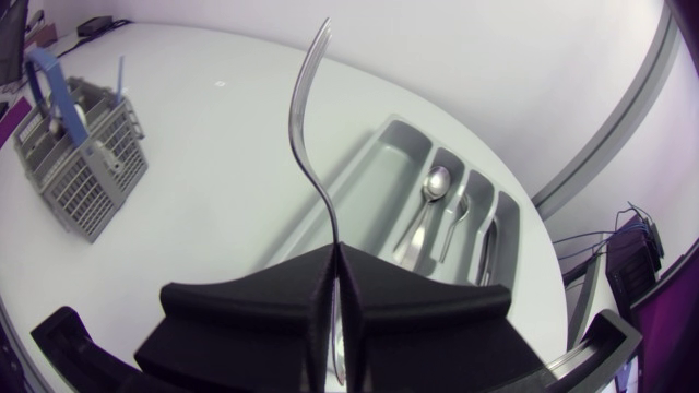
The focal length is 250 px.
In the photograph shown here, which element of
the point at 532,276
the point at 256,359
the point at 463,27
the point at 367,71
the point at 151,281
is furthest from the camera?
the point at 367,71

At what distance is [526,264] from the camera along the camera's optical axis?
1.143ft

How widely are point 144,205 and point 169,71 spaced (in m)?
0.355

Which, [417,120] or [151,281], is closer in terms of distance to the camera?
[151,281]

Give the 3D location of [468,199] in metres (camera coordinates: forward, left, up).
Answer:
(0.377, -0.215, -0.026)

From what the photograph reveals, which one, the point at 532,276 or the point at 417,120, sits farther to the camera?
the point at 417,120

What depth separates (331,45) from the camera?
1.925ft

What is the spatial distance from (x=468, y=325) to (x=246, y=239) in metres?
0.261

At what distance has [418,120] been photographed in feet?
1.699

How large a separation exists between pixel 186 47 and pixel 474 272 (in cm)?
79.3

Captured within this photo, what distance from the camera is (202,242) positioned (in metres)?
0.243

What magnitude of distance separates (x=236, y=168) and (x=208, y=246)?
0.117 m

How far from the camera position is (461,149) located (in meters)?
0.501

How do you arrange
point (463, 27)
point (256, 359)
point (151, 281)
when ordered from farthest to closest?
1. point (463, 27)
2. point (151, 281)
3. point (256, 359)

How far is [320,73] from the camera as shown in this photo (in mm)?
534

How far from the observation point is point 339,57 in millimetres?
608

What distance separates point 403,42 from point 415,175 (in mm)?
392

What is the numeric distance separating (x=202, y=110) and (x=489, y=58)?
25.81 inches

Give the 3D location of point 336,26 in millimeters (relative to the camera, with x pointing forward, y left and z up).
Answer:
(545, 7, 403)

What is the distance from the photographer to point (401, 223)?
0.891 ft

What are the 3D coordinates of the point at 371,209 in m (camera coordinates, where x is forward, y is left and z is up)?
(0.335, -0.044, -0.034)

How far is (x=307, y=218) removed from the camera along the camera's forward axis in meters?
0.249

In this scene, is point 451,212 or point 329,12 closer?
point 451,212
